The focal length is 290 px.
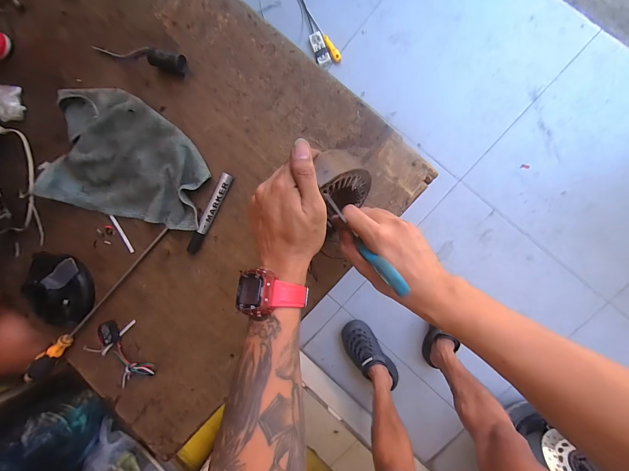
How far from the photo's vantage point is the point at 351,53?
1038mm

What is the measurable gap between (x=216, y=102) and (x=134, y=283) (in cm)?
32.3

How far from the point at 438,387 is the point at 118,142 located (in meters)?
1.151

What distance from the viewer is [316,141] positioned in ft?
1.387

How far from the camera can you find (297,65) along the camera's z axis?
41.9cm

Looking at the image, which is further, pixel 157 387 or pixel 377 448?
pixel 377 448

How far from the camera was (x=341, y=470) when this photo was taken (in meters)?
0.964

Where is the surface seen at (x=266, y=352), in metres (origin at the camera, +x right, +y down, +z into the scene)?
(-0.043, 0.105, 0.262)

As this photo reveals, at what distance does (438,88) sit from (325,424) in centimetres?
117.9

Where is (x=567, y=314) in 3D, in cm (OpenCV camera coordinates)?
(82.3, 25.9, 95.3)

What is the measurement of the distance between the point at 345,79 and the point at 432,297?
3.221ft

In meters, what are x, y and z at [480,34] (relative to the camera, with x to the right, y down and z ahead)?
(0.546, -0.661, 0.962)

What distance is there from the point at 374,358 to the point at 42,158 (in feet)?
3.207

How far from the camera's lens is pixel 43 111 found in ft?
1.619

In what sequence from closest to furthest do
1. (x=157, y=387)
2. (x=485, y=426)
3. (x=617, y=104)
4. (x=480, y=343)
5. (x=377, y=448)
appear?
(x=480, y=343) < (x=157, y=387) < (x=485, y=426) < (x=377, y=448) < (x=617, y=104)

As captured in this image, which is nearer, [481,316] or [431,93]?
[481,316]

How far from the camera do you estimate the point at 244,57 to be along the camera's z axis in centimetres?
43.2

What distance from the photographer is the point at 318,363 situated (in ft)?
3.656

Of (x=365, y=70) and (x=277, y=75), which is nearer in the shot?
(x=277, y=75)

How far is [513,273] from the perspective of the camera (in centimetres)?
99.0

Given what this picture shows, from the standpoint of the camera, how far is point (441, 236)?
1.030m

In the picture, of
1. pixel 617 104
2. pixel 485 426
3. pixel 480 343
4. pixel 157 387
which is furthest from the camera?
pixel 617 104

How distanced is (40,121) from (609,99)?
58.38 inches
